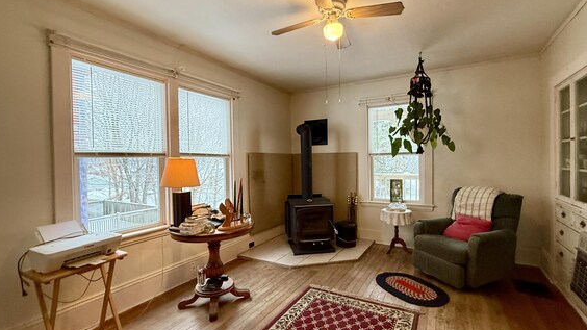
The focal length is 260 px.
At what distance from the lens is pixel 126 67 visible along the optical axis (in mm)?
2503

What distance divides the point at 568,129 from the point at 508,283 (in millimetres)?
1728

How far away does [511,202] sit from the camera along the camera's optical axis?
9.05 ft

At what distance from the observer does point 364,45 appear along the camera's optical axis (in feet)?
9.56

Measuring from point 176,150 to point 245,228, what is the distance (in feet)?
3.97

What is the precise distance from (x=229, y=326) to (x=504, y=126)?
3.91 m

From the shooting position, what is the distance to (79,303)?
2.17m

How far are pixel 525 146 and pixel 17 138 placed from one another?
16.4 feet

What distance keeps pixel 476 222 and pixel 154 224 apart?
11.6 feet

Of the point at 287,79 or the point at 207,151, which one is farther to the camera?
the point at 287,79

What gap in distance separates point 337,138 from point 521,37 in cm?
261

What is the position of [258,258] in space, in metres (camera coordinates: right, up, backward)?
(-0.46, -1.27, -3.56)

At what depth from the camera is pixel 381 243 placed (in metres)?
4.08

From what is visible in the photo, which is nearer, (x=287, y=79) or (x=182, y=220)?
(x=182, y=220)

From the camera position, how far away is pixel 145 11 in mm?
2301

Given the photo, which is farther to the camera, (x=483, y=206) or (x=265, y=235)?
(x=265, y=235)

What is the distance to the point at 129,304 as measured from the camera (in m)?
2.48

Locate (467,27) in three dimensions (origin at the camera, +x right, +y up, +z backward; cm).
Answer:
(172, 135, -249)

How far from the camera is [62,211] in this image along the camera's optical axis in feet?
6.90

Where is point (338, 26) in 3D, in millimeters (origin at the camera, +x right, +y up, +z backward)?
(340, 1026, -1919)

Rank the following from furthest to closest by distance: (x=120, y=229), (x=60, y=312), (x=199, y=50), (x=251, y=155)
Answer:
(x=251, y=155) → (x=199, y=50) → (x=120, y=229) → (x=60, y=312)

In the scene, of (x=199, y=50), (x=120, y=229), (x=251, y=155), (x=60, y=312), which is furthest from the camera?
(x=251, y=155)

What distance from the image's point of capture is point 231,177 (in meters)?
3.70
